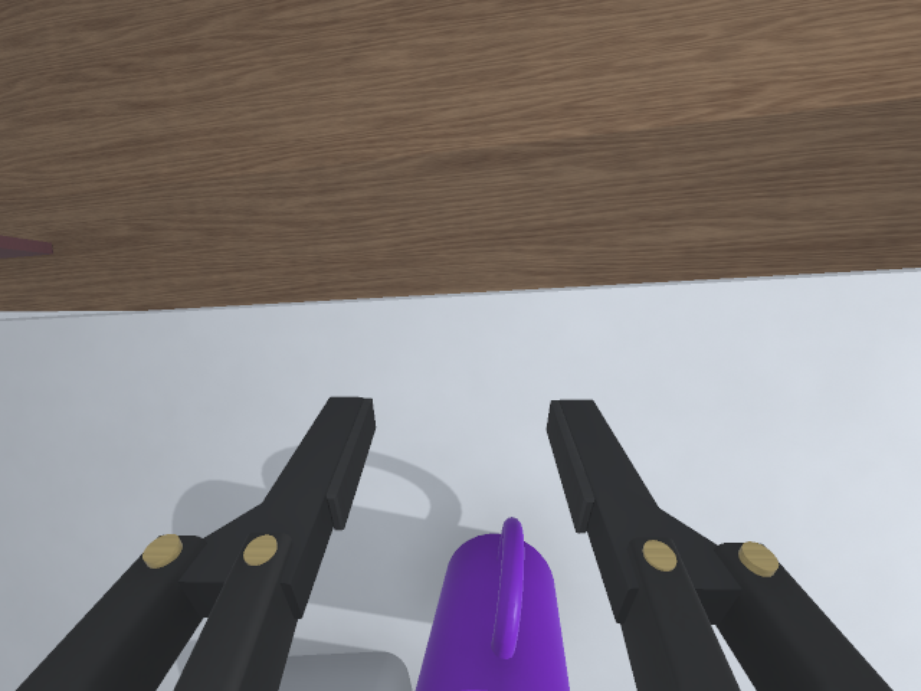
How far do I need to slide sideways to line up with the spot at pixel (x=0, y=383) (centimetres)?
Left 35.5 centimetres

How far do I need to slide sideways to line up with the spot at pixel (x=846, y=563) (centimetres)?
Right 21.7 centimetres

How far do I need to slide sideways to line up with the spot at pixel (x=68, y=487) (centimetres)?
Left 30.3 centimetres

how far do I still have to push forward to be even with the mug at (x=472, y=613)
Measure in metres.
About 0.016 metres

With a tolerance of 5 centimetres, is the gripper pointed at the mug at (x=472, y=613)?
No

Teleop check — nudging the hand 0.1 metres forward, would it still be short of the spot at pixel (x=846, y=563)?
No

